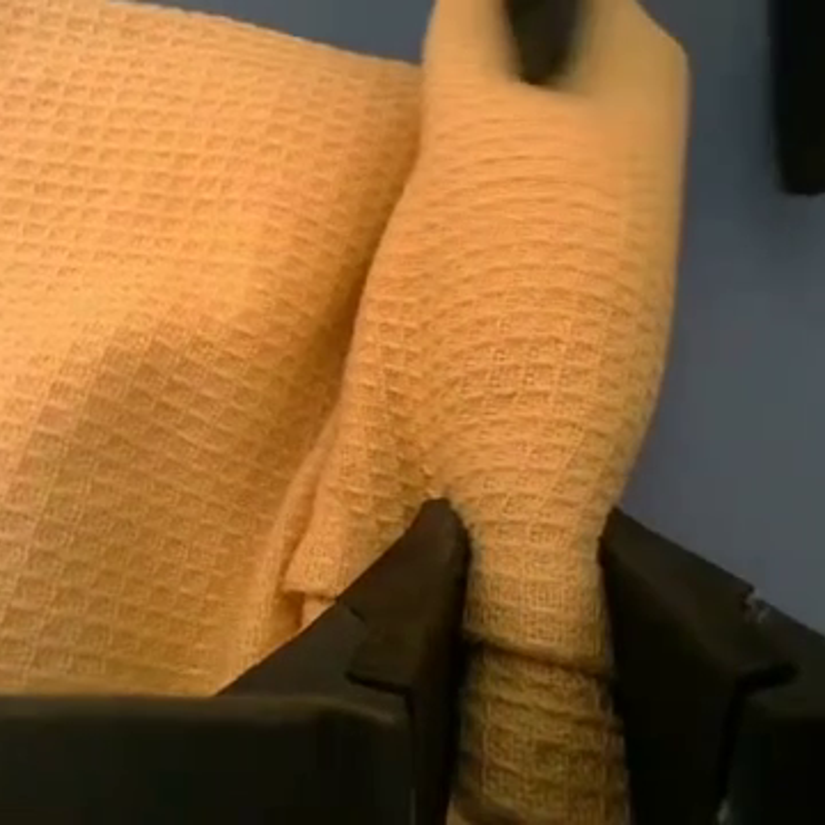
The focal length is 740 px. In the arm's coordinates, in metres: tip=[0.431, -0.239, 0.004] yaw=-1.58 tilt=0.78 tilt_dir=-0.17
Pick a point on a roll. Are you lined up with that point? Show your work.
Roll: at (525, 539)
Going straight down, the gripper lands at: (515, 549)
Error right in the picture ≈ -0.003 m
Error up in the picture ≈ -0.003 m
Picture right, in the arm's axes = (cos(yaw), sin(yaw)) = (cos(-1.58), sin(-1.58)) = (-0.009, -1.000)
Picture up, in the arm's axes = (-sin(yaw), cos(yaw)) = (1.000, -0.009)
Move = error right * picture right + error up * picture up = -0.003 * (-0.009, -1.000) + (-0.003) * (1.000, -0.009) = (-0.003, 0.003) m
Goal = tip + move = (0.431, -0.239) + (-0.003, 0.003) = (0.428, -0.236) m
Length of the move = sqrt((-0.003)^2 + 0.003^2) = 0.004 m
Lined up (within 0.02 m)? 0.004 < 0.02, so yes
